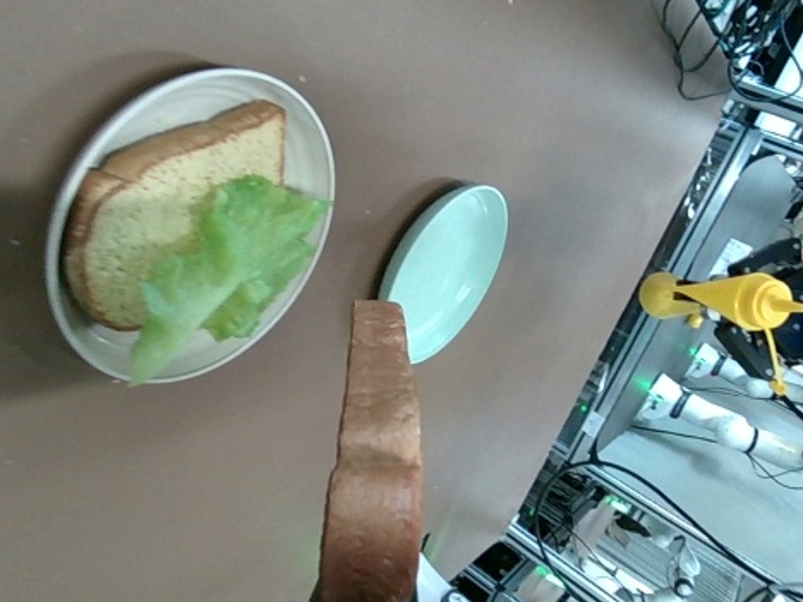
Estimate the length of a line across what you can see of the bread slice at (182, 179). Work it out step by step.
Actual size ≈ 14.8 cm
Edges: (72, 291), (260, 101)
Apparent size = √((260 − 72)² + (291 − 101)²) = 267 px
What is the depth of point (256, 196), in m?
0.39
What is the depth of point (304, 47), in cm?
40.6
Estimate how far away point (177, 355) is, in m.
0.43
